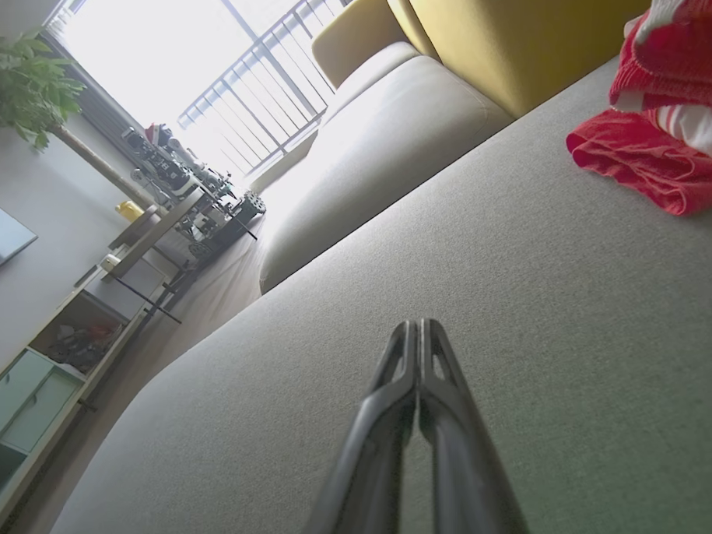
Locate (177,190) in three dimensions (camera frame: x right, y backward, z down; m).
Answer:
(-1.138, -2.645, -0.494)

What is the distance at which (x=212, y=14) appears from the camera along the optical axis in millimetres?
3017

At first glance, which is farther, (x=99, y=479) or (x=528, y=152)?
(x=99, y=479)

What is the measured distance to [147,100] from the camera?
3.369m

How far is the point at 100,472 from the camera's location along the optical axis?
21.61 inches

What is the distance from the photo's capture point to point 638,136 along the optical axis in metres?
0.224

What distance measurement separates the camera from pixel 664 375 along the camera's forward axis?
0.144 meters

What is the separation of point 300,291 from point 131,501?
0.874 ft

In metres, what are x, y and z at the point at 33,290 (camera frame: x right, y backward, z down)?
(-1.794, -2.362, 0.133)

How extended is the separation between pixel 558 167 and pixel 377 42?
2256 mm

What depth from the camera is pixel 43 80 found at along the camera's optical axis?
9.128ft

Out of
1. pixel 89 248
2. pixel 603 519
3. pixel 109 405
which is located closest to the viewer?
pixel 603 519

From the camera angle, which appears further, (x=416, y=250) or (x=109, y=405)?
(x=109, y=405)

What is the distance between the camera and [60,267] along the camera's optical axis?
254.1 cm

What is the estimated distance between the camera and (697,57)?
0.520ft

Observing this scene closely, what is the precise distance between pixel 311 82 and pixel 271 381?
3.280 m

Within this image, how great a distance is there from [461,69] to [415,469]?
2.680 feet

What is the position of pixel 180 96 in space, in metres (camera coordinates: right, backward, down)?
(-1.428, -3.344, -1.397)

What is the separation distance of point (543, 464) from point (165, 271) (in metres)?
2.974

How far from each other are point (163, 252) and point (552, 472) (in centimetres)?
297.6

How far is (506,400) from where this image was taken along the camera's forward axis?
0.188m

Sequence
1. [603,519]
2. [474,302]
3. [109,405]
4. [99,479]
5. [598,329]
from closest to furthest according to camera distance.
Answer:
[603,519], [598,329], [474,302], [99,479], [109,405]
